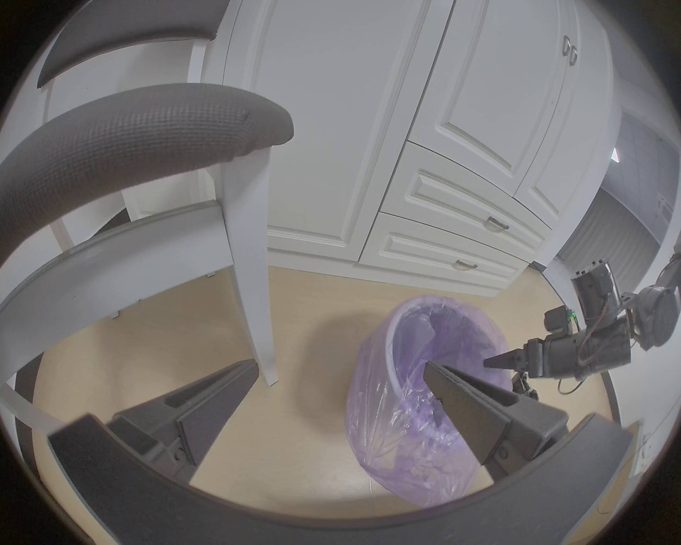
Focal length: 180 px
<question>Camera-to-surface at [314, 161] range?</question>
<answer>~36.3 cm.</answer>
<question>How far from the surface at [342, 259] is the surface at [390, 147]?</question>
<answer>~33.3 cm.</answer>
<question>distance from camera to the surface at [460, 335]?</question>
<answer>~27.2 cm.</answer>
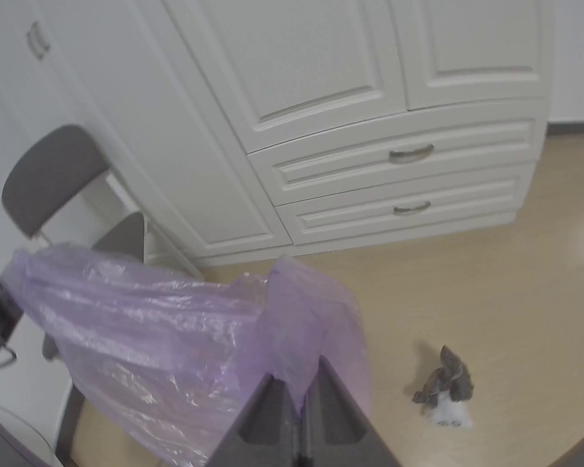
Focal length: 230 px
<question>Camera-to-surface at [148, 221] range?</question>
<answer>~71.3 cm.</answer>
<question>How far from the surface at [321, 95] is the surface at [501, 206]?</question>
<answer>~64.5 cm.</answer>
<question>distance from camera to the surface at [455, 328]?</question>
<answer>~50.4 cm.</answer>
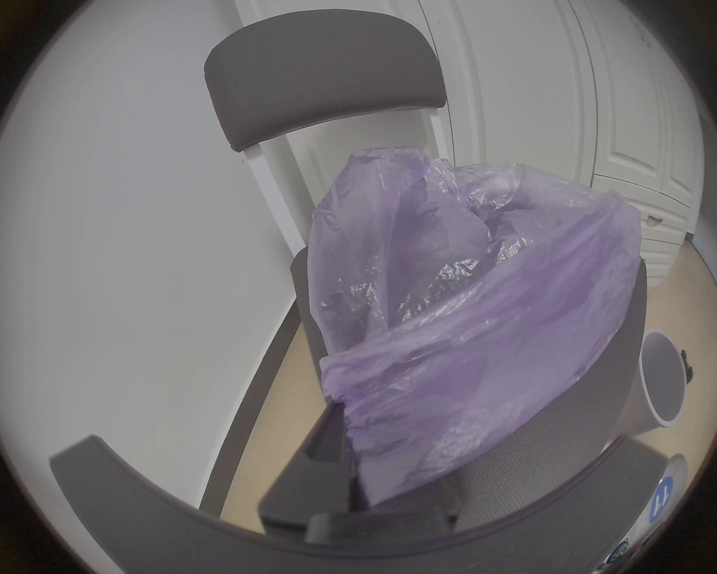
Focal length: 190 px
<question>Camera-to-surface at [288, 229] range?</question>
<answer>~29.0 cm.</answer>
<question>How far from the surface at [188, 341] is the surface at [183, 247]?</question>
<answer>~23.7 cm.</answer>
<question>distance from camera to the surface at [225, 273]?</question>
<answer>~49.7 cm.</answer>
